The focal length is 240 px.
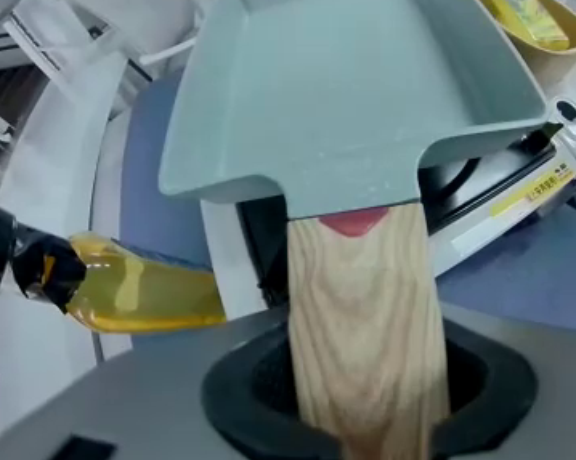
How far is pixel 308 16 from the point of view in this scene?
12.7 cm

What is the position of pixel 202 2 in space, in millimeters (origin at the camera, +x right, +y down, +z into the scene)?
(-474, -995, 831)

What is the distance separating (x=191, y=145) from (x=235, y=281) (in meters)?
0.082

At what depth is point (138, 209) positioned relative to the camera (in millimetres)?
303

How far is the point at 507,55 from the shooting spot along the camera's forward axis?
62mm

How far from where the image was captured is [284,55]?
0.432ft

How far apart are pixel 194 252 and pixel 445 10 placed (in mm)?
295

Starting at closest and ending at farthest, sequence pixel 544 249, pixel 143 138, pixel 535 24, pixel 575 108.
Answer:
pixel 535 24 → pixel 575 108 → pixel 544 249 → pixel 143 138

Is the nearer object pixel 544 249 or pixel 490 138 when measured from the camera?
pixel 490 138

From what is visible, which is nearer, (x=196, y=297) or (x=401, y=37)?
(x=401, y=37)

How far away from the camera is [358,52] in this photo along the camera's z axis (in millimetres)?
113

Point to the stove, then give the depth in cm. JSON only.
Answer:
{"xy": [530, 180], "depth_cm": 10.1}

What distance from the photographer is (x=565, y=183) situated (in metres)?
0.091

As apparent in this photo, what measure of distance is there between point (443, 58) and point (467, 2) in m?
0.037

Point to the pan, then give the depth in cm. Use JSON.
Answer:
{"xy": [339, 63], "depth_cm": 11.8}

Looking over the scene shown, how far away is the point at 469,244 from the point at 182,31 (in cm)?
117.0

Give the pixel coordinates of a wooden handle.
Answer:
(363,351)

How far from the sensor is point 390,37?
10.6 cm

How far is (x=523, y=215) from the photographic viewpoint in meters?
0.101

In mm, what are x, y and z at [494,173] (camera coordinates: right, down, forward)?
(126, -29, 110)
